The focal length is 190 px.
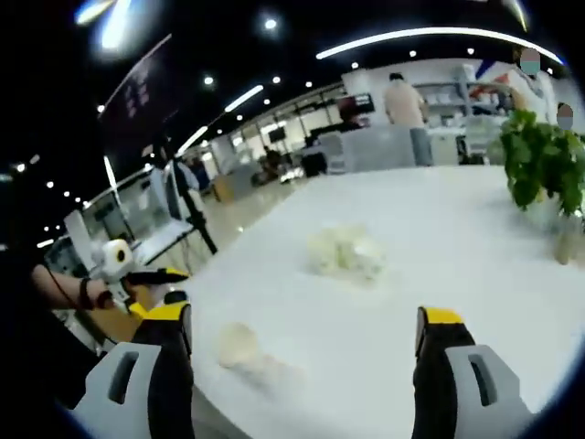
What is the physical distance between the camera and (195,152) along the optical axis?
4703 mm

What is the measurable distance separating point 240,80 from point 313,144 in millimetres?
2450

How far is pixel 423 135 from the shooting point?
174.4 centimetres

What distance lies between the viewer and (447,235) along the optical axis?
386mm

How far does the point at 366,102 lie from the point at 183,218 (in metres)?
3.004

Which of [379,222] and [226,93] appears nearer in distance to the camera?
[379,222]

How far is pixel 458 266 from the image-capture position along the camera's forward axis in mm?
294

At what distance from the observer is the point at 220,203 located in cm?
528.0

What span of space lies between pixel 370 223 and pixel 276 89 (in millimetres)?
5254

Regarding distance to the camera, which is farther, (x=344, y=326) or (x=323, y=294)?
(x=323, y=294)

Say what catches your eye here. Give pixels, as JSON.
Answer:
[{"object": "green potted plant", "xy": [541, 165]}]

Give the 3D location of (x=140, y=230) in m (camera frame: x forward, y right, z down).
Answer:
(3.633, -4.082, 0.203)

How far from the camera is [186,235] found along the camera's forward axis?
0.585 metres

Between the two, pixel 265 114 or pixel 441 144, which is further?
pixel 265 114

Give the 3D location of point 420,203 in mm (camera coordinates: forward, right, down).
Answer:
(570, 399, -66)

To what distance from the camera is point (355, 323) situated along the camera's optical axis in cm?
28.9

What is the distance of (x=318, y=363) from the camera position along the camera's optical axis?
240 millimetres

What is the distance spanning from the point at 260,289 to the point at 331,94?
5464mm
